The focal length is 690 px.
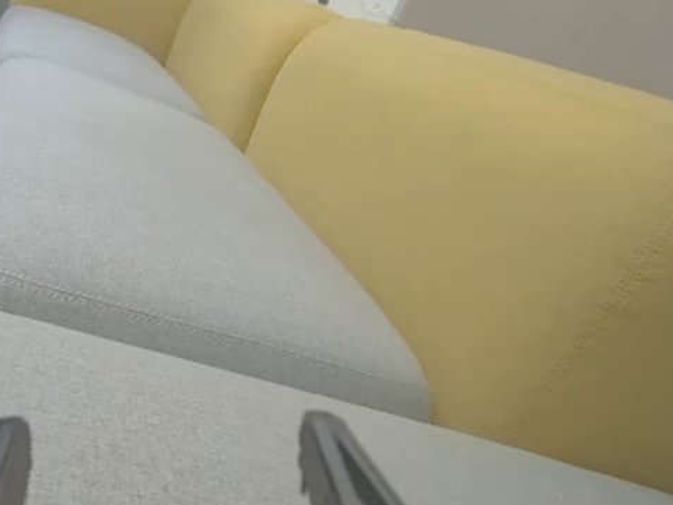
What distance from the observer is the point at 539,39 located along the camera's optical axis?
57.82 inches

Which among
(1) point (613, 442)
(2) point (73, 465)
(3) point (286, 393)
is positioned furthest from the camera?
(1) point (613, 442)

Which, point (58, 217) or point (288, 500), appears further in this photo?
point (58, 217)

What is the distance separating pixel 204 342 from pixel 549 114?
49.4cm

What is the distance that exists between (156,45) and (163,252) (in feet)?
7.51

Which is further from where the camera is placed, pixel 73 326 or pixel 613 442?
pixel 613 442

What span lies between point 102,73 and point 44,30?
1.712ft

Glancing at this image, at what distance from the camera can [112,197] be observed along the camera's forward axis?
2.393 feet

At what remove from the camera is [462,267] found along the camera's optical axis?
87.6 cm

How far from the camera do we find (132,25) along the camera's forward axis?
2709 mm

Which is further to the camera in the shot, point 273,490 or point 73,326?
point 73,326

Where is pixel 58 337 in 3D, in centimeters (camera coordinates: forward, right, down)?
(41.2, -17.5, 5.1)

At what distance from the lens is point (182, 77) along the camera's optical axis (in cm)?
238.7

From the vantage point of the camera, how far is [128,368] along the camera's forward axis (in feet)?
1.34

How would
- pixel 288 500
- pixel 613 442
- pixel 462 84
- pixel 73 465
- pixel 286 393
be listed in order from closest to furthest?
pixel 73 465 < pixel 288 500 < pixel 286 393 < pixel 613 442 < pixel 462 84

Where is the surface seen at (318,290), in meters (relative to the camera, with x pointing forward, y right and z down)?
(0.791, -0.020, 0.042)

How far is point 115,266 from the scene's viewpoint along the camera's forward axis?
2.009 ft

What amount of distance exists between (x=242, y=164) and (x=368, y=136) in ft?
0.85

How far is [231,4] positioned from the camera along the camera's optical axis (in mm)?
2130

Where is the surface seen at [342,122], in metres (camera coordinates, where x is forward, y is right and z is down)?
(1.281, 0.003, -0.221)

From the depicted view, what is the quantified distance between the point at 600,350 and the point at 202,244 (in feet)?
1.32

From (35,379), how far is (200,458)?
0.10 m

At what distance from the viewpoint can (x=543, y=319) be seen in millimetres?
753
